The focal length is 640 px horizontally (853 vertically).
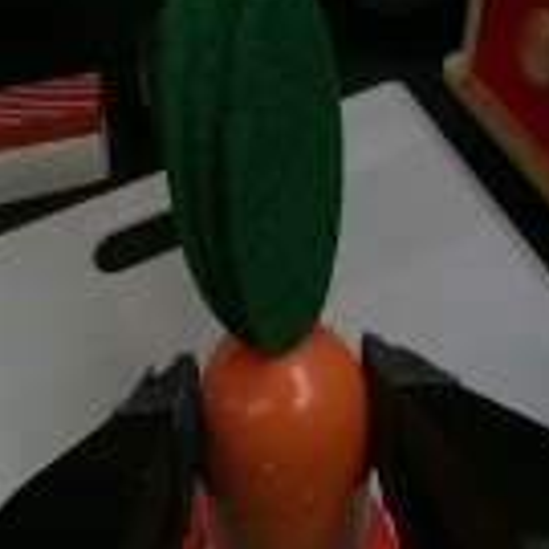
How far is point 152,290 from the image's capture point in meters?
0.27

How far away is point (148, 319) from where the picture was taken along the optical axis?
26.3 cm

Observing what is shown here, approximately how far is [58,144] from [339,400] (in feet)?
0.73

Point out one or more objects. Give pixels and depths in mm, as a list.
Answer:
- carrot (286, 433): 119 mm

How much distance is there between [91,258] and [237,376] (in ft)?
0.59

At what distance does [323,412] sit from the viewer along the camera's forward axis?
121 millimetres

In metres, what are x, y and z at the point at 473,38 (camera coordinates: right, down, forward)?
(0.098, -0.087, 0.320)

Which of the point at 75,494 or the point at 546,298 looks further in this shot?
the point at 546,298

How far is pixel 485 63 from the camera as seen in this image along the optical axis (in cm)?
31.6

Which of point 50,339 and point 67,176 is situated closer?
point 50,339

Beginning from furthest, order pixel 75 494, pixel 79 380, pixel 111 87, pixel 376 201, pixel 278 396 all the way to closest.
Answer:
pixel 111 87 > pixel 376 201 > pixel 79 380 > pixel 278 396 > pixel 75 494

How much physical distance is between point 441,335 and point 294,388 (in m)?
0.15

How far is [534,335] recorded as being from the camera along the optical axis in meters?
0.25

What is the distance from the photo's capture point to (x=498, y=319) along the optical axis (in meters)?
0.26

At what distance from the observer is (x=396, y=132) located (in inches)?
12.89

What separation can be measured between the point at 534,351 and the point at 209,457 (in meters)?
0.16

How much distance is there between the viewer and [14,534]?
0.08 metres

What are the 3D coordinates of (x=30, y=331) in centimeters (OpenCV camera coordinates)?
(-10.1, 1.8, 26.1)
